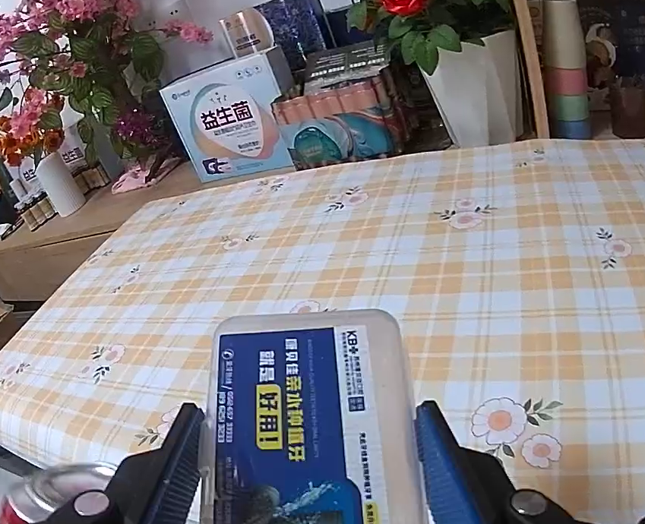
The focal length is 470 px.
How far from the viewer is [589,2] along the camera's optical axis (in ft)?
2.099

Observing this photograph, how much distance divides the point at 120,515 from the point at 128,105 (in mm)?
1299

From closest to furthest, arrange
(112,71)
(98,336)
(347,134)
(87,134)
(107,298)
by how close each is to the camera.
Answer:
1. (98,336)
2. (107,298)
3. (347,134)
4. (112,71)
5. (87,134)

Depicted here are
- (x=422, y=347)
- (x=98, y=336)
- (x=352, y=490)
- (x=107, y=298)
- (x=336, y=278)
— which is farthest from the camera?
(x=107, y=298)

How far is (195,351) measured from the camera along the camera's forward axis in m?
0.462

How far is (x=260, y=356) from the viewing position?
12.1cm

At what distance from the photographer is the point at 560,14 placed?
0.545 meters

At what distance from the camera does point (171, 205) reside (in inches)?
34.47

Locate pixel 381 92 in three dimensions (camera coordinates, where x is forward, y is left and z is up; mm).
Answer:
(716, -96, 274)

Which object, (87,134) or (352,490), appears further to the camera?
(87,134)

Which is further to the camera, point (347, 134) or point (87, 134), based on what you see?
point (87, 134)

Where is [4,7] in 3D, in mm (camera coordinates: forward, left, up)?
(1159, 1074, 906)

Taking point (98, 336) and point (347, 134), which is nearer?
point (98, 336)

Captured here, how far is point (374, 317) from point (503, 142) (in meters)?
0.666

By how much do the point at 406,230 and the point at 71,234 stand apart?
39.29 inches

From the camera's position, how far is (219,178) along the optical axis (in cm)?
100.4

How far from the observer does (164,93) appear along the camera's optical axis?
91.4 cm

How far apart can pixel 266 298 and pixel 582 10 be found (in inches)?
28.52

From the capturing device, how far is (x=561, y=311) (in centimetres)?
35.5

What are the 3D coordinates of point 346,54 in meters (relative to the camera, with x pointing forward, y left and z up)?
(0.846, -0.048, 0.404)

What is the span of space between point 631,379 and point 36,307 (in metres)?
1.781

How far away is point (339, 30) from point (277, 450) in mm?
945

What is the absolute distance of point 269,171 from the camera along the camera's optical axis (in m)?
0.949
